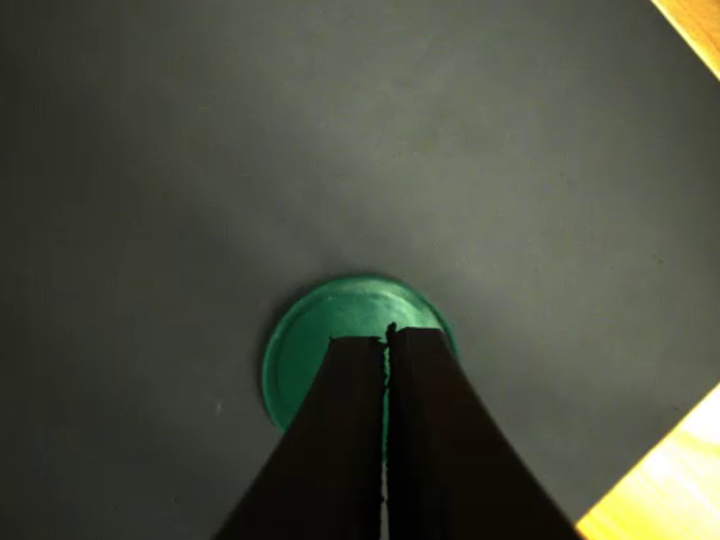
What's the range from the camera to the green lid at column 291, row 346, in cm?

36.0

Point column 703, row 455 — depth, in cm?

40.1

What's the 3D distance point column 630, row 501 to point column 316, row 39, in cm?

23.0

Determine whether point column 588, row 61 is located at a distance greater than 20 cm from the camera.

yes

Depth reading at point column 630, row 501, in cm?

39.9

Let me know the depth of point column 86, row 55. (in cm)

33.4

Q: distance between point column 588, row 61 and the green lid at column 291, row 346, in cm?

15.8

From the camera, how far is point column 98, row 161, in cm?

34.1

